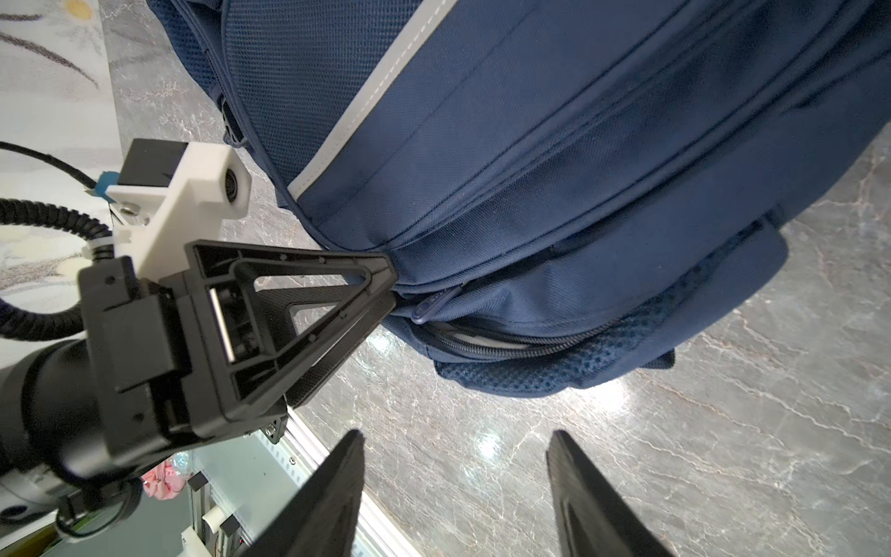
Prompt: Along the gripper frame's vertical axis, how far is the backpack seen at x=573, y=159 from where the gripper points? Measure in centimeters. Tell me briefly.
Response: 7.2 cm up.

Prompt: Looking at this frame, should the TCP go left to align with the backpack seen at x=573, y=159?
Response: No.

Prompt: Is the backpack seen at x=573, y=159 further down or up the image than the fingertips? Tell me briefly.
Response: In the image, the backpack seen at x=573, y=159 appears further up.

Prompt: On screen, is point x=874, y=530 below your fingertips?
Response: Yes.

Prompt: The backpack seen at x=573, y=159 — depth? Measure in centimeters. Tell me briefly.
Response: Maybe 10.9 cm.

